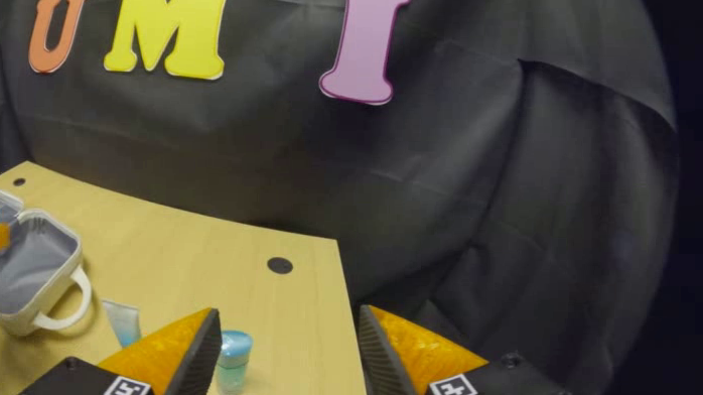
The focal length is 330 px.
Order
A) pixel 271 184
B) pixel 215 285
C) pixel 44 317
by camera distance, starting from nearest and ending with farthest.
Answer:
pixel 44 317
pixel 215 285
pixel 271 184

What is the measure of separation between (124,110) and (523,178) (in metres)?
1.01

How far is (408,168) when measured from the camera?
2.561 feet

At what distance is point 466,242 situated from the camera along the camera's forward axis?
915 millimetres

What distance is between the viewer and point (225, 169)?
0.72 meters

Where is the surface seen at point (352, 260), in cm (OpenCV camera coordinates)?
(0.6, 19.1, 88.2)

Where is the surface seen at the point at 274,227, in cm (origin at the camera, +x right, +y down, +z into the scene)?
(-19.0, 8.4, 80.6)

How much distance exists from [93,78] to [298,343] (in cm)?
81.3

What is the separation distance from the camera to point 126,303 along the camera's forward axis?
0.44m

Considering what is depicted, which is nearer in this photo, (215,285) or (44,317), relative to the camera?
(44,317)

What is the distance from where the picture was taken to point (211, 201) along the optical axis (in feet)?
2.46

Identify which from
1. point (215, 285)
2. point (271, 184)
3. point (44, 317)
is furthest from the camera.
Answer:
point (271, 184)

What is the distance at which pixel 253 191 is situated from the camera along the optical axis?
2.468ft

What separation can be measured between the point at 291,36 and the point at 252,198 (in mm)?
427

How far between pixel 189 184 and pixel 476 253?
81.2 centimetres

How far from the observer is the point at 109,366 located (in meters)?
0.07

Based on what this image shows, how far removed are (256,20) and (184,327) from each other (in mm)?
673

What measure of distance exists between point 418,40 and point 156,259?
2.502 feet

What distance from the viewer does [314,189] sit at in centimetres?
76.9

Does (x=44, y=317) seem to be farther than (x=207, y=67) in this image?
No

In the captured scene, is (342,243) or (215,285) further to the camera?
(342,243)

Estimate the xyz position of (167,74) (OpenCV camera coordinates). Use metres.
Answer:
(-0.391, -0.314, 0.599)

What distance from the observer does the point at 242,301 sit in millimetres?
551
